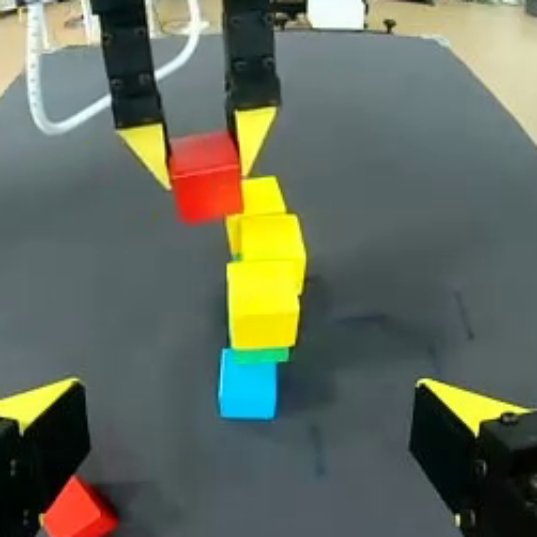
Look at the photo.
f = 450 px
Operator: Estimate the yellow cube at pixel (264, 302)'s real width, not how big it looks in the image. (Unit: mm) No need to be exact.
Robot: 30 mm
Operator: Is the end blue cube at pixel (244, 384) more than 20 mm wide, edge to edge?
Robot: Yes
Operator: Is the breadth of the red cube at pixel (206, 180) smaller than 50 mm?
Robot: Yes
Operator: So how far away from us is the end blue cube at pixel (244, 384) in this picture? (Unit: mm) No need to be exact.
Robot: 229 mm
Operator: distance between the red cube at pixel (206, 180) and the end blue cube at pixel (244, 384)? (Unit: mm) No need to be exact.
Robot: 108 mm
